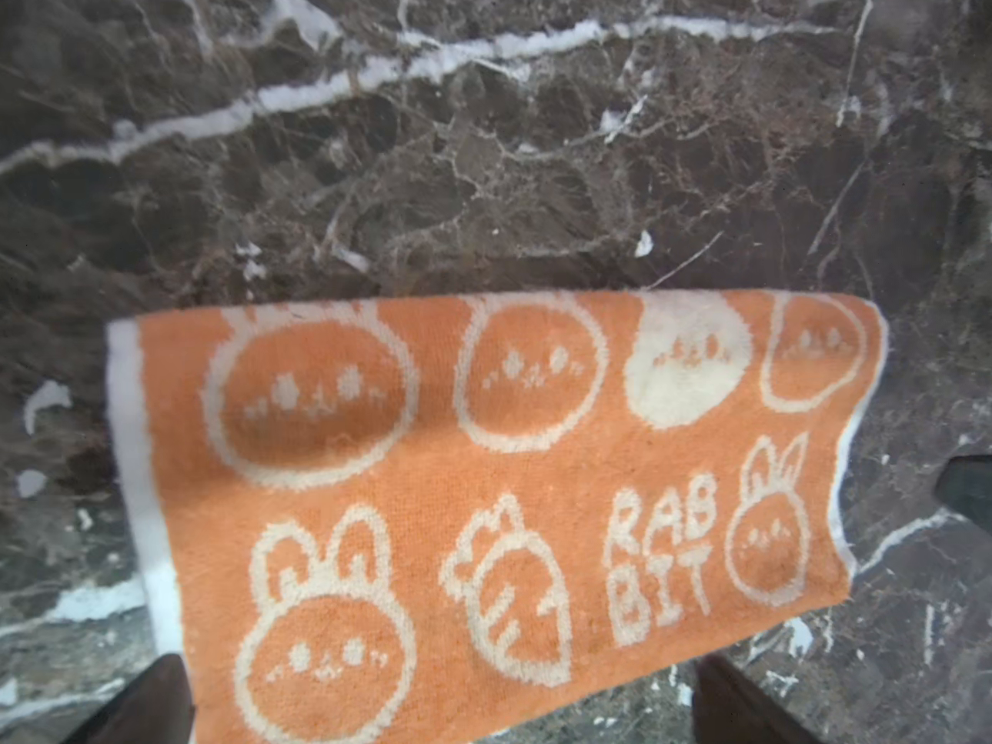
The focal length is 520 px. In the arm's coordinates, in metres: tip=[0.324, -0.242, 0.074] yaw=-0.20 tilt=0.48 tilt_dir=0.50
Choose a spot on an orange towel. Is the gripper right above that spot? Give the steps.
Orange towel: at (463, 507)
Where the gripper would land: (356, 553)
Error right in the image ≈ 0.032 m
Error up in the image ≈ 0.009 m
Image right, in the arm's axes = (cos(yaw), sin(yaw)) = (cos(-0.20), sin(-0.20)) = (0.980, -0.199)
Image up, in the arm's axes = (-sin(yaw), cos(yaw)) = (0.199, 0.980)
Move = error right × image right + error up × image up = 0.032 × (0.980, -0.199) + 0.009 × (0.199, 0.980) = (0.033, 0.002) m
Goal = tip + move = (0.324, -0.242) + (0.033, 0.002) = (0.357, -0.240) m
Length of the move = √(0.033² + 0.002²) = 0.033 m
Lined up (within 0.02 m)? 0.033 ≥ 0.02, so no
